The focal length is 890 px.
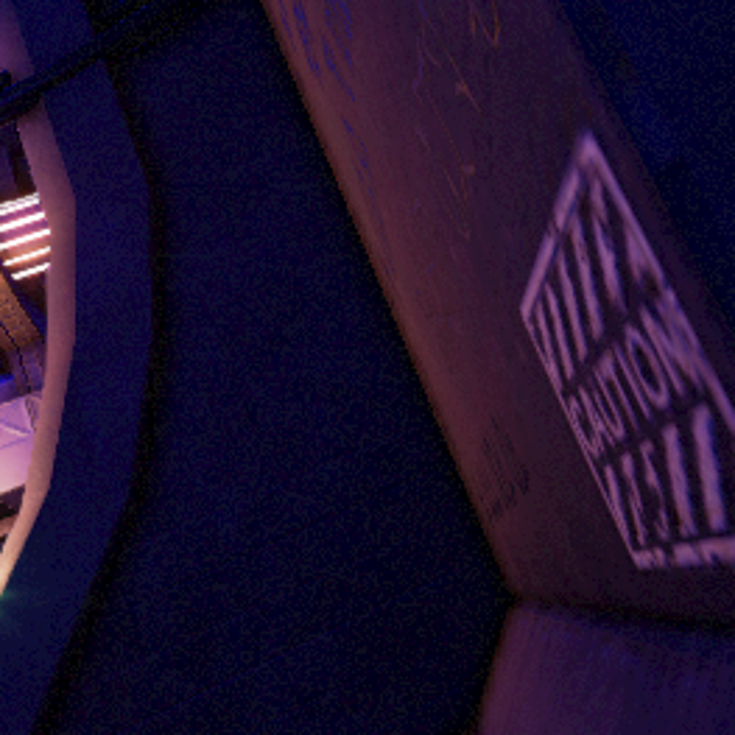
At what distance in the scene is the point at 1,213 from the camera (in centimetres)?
883

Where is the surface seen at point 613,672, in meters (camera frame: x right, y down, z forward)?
(0.59, 0.70, 2.11)

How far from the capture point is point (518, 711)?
352 cm

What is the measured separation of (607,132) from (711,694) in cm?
90

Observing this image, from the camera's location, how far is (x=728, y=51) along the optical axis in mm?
973

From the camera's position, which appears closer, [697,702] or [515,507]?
[697,702]

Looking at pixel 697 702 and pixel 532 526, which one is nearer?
pixel 697 702

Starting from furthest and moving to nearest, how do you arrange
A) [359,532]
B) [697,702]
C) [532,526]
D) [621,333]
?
[359,532], [532,526], [697,702], [621,333]

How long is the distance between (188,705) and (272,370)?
182cm

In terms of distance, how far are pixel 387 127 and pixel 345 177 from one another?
2.32m

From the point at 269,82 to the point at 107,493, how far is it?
9.05ft

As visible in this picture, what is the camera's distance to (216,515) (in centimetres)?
550

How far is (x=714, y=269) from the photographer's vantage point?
94 centimetres

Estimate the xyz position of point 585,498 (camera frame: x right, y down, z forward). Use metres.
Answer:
(0.52, 0.30, 2.09)

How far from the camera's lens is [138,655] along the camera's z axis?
5373mm

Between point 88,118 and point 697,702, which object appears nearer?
point 697,702

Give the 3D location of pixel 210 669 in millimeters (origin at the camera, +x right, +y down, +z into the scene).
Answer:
(-748, 1567, 5324)

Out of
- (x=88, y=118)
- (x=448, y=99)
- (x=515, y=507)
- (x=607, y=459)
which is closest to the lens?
(x=607, y=459)

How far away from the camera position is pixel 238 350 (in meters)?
5.71

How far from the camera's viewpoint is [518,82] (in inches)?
52.3

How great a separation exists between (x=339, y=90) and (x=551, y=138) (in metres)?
2.62

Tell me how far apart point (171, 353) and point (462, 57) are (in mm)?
4351

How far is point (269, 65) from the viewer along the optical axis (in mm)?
6138
